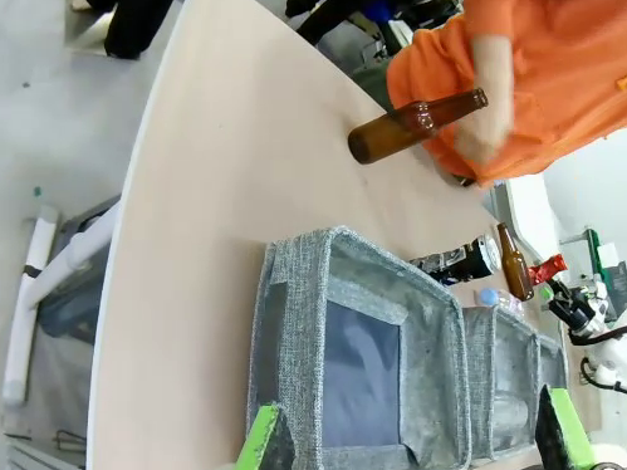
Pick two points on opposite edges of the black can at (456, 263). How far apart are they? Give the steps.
Real span ~ 4.3 cm
Opposite edges: (452, 251), (463, 280)
Span in pixels = sqrt((463 - 452)**2 + (280 - 251)**2) = 31 px
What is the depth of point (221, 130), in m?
0.43
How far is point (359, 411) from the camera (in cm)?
50.0
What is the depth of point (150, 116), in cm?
36.9
